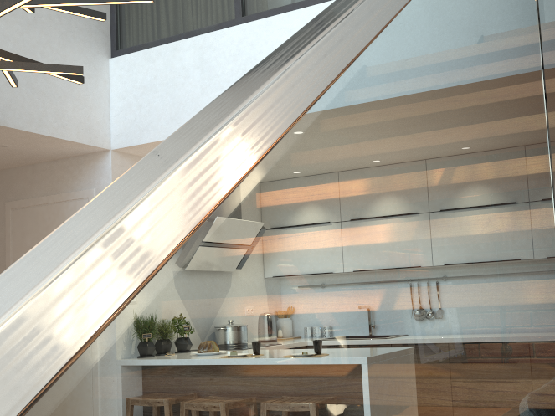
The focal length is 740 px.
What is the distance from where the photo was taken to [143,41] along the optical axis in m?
5.60

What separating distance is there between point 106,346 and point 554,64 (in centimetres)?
97

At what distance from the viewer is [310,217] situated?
14.0 inches

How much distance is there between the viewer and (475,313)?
0.58 m

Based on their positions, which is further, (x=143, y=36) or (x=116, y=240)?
(x=143, y=36)

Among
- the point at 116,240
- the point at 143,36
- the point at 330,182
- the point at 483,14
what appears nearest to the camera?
the point at 116,240

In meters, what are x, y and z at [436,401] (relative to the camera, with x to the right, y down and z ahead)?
(0.10, 0.13, 0.48)

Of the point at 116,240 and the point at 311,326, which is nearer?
the point at 116,240

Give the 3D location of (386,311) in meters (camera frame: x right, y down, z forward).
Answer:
(0.06, 0.06, 0.42)

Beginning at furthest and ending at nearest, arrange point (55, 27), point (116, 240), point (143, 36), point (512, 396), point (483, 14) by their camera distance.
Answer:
point (143, 36) > point (55, 27) > point (483, 14) > point (512, 396) > point (116, 240)

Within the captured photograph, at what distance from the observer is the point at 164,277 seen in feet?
0.84

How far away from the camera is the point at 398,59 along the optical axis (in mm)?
485

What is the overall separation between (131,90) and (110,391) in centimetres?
550

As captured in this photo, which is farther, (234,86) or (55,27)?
(55,27)

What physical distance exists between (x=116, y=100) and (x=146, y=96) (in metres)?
0.28

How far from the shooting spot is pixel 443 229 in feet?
1.74

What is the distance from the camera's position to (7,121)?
15.8 ft

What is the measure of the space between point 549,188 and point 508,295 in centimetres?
29

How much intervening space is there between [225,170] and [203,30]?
5.18m

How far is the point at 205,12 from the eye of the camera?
533 centimetres

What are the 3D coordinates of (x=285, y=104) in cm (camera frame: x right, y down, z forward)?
(0, -5, 33)

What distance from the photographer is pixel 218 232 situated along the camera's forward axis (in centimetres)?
29
